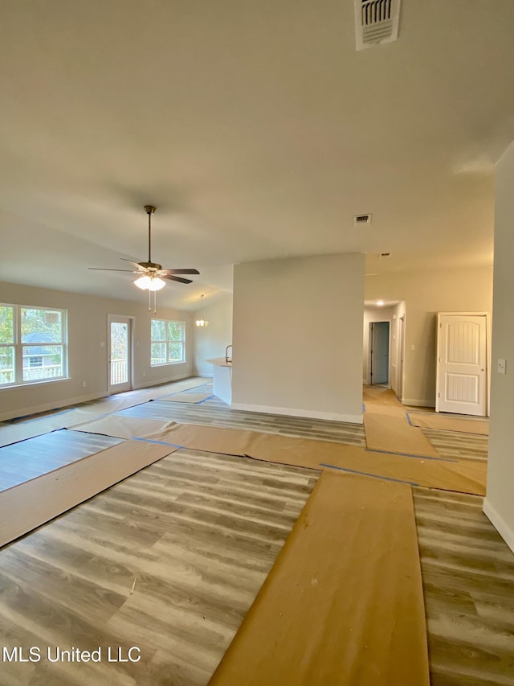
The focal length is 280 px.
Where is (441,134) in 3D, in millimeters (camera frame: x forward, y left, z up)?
(1941, -1256, 1418)

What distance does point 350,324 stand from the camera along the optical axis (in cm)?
479

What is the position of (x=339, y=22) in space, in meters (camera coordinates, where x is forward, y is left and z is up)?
(1.27, -0.37, 1.43)

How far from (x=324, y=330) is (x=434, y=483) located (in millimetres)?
2722

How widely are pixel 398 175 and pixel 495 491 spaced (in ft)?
8.77

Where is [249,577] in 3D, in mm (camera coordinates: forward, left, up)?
(1711, 46, -1409)

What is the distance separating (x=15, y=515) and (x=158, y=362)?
6.75m

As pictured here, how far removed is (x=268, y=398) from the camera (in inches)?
210

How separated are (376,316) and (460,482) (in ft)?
21.9

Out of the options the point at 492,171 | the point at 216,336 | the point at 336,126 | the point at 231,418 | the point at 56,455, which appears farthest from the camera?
the point at 216,336

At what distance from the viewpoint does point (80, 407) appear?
5.86 metres

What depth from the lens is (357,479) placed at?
9.41 feet

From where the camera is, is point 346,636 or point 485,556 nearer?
point 346,636

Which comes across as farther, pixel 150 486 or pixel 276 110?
pixel 150 486

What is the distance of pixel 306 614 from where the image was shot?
148 centimetres

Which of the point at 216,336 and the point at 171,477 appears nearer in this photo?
the point at 171,477

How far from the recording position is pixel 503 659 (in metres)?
1.29

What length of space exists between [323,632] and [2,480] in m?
3.18

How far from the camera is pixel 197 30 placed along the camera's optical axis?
131cm

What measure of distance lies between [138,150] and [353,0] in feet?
5.31

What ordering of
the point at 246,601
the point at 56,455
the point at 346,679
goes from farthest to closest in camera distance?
the point at 56,455 → the point at 246,601 → the point at 346,679

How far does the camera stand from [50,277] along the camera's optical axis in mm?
5199

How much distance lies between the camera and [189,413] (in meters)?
5.27
